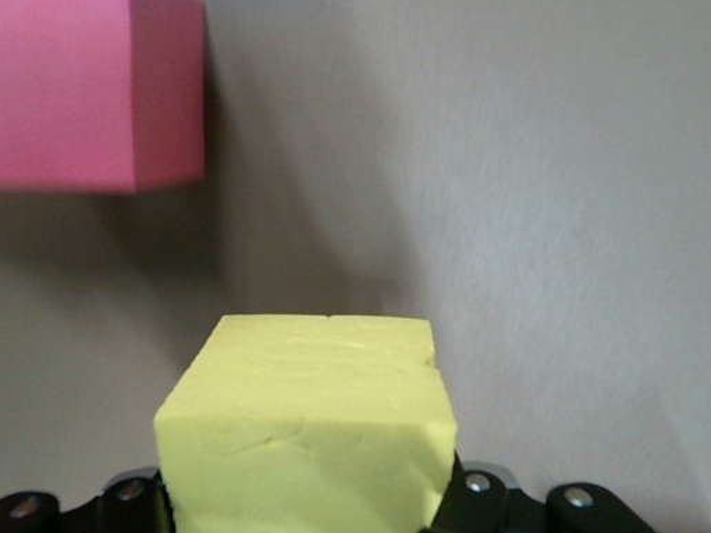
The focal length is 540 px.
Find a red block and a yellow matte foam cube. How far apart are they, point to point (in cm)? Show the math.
Red block: at (54, 39), depth ≈ 12.7 cm
Yellow matte foam cube: at (305, 432), depth ≈ 10.2 cm
Difference across the image ≈ 10.4 cm
Depth difference = 12.7 - 10.2 = 2.5 cm
Distance = √(difference across the image² + depth difference²) = √(10.4² + 2.5²) = 10.7 cm
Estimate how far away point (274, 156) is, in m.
0.189
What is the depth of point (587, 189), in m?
0.189
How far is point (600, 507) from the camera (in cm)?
10.2
